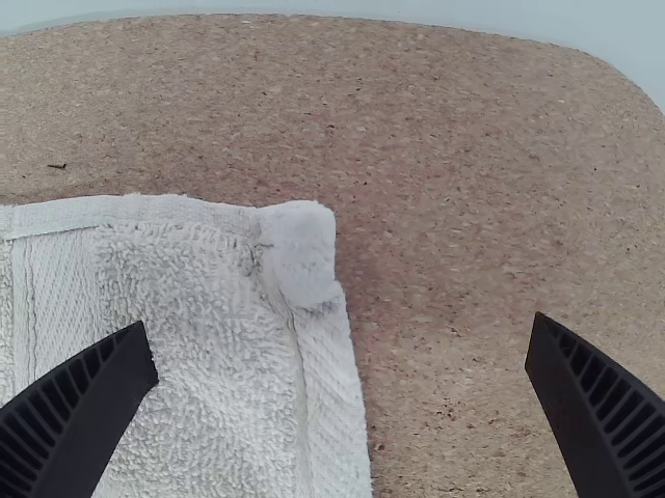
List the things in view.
White towel, brown speckled surface, two black gripper fingers.
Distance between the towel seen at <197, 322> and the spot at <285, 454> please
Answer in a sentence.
It comes to 3.6 cm.
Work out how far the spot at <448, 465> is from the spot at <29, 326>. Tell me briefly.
Around 10.7 cm, point to point.
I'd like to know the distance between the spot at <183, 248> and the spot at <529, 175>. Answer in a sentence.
The distance is about 8.4 cm.
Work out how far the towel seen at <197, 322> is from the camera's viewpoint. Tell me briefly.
About 12.5 cm from the camera.
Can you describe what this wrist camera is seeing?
A white terry cloth towel lies on a brown, cork-like surface with a rounded corner and a pale area beyond its edge. One corner of the towel points toward the middle of the view. Two black ridged gripper fingers reach in from the lower left and lower right.
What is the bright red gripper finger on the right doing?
The finger is black, not red, and isn't holding anything.
